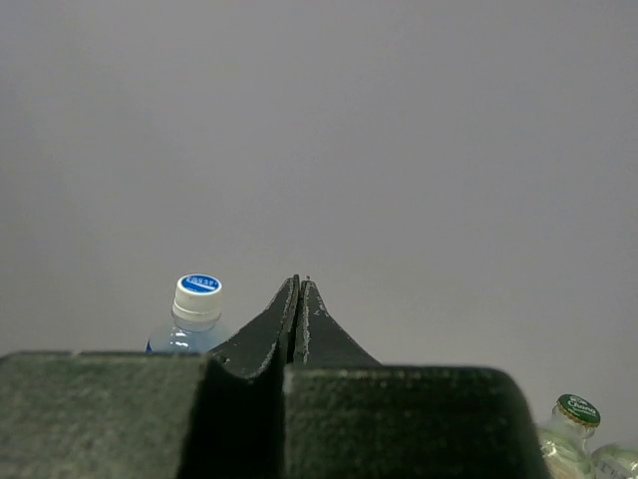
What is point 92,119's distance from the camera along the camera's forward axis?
0.415 meters

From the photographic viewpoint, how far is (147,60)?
1.283 feet

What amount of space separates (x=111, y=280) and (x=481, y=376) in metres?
0.510

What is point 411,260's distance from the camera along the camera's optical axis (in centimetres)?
42.9

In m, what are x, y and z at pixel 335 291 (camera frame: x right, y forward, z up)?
(0.021, 0.448, -0.057)

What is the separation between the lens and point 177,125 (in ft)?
1.337

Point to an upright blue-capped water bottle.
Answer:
[196, 301]

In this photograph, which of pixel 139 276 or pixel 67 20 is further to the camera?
pixel 139 276

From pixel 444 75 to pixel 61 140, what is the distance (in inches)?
16.16

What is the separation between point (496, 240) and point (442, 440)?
1.392 feet

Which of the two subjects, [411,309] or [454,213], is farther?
[411,309]

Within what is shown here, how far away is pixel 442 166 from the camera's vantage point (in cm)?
39.8

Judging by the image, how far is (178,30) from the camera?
38.1cm

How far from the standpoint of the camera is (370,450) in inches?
1.17

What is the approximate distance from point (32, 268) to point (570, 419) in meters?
0.579

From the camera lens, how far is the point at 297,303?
0.115 m

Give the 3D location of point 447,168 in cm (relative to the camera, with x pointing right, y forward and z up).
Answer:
(13.2, 39.8, 7.5)

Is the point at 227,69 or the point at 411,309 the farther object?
the point at 411,309
